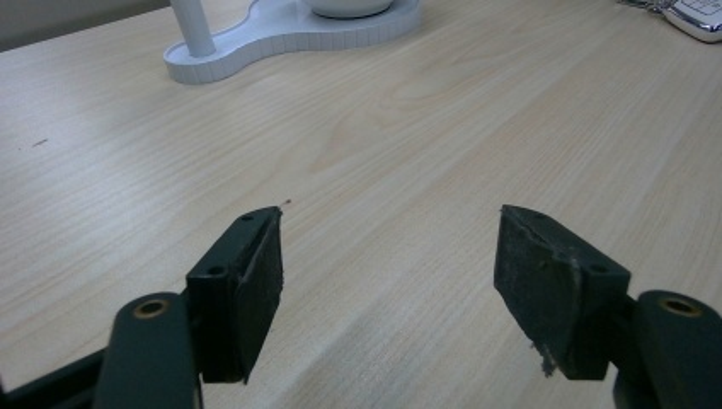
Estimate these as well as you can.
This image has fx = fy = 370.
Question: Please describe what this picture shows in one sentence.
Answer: The picture shows two black gripper fingers held open above a light wood-grain tabletop, with part of a pale stand at the top and a shiny object in the upper right corner.

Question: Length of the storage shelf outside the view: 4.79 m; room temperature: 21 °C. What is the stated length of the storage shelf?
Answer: 4.79 m

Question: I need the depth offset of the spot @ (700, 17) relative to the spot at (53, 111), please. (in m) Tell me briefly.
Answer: Depth difference is 0.039 meters.

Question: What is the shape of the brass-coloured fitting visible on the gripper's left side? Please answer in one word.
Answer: Round

